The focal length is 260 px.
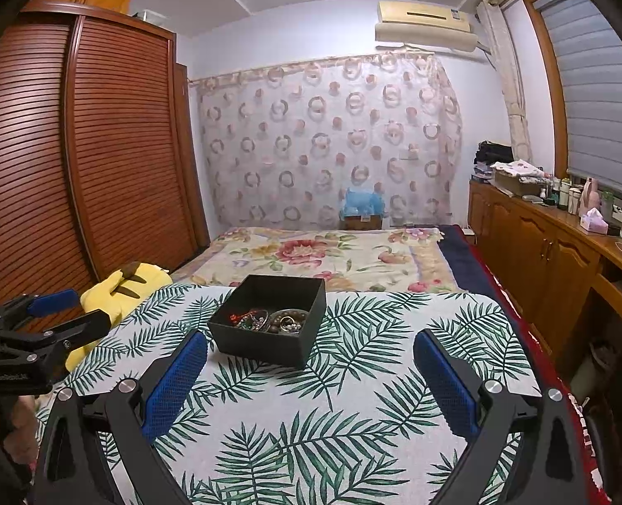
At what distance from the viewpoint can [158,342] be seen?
344 mm

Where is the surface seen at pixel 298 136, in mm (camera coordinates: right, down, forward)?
(-100, -980, 1995)

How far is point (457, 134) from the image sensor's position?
1725mm

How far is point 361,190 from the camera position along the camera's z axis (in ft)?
6.936

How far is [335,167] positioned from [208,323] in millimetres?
1977

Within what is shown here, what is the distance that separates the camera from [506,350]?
0.818 feet

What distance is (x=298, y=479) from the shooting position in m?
0.159

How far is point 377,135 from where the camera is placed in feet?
6.248

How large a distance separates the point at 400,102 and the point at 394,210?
947 mm

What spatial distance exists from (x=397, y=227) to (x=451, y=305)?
6.202 feet

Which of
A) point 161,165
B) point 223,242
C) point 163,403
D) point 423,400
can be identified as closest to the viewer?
point 163,403

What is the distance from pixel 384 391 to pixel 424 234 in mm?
1288

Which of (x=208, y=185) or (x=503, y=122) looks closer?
(x=503, y=122)

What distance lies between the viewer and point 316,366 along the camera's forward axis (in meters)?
0.292

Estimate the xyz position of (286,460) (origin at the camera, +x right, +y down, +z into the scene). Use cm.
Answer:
(-2.3, 19.4, 17.9)

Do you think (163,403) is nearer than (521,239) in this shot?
Yes

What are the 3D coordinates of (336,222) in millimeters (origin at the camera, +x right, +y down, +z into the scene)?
(226, -265, 2238)

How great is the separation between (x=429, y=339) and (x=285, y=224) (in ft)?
7.388

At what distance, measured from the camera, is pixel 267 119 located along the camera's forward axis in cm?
196.0

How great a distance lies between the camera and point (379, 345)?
0.310m

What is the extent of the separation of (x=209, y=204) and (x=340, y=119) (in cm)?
144.4

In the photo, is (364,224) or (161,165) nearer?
(161,165)

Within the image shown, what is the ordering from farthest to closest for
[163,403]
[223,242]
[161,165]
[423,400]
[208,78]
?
[208,78]
[223,242]
[161,165]
[423,400]
[163,403]
